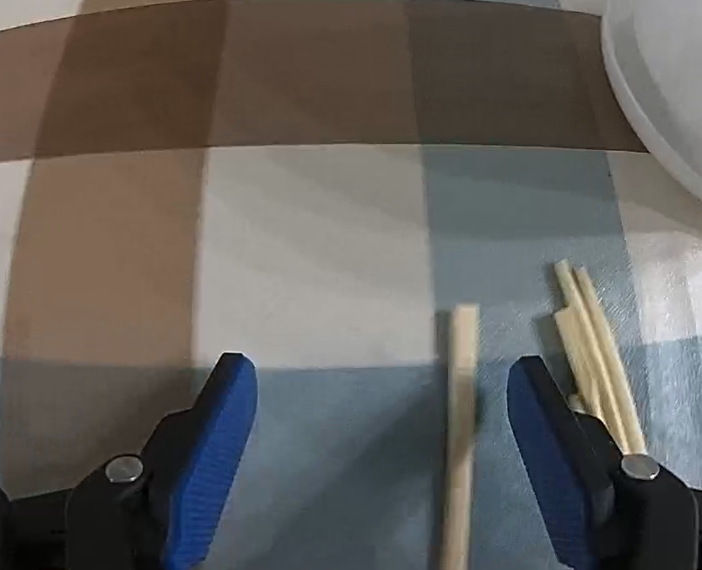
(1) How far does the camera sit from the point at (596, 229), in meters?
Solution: The camera is 0.143 meters from the point at (596, 229).
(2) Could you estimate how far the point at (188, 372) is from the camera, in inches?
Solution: Around 5.1 inches.
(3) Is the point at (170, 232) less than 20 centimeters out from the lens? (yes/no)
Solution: yes
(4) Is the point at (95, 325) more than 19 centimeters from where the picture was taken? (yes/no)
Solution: no
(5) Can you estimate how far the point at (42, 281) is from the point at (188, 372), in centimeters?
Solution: Around 5.3 centimeters.
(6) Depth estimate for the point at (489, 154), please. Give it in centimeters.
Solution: It's 14.8 centimeters away.
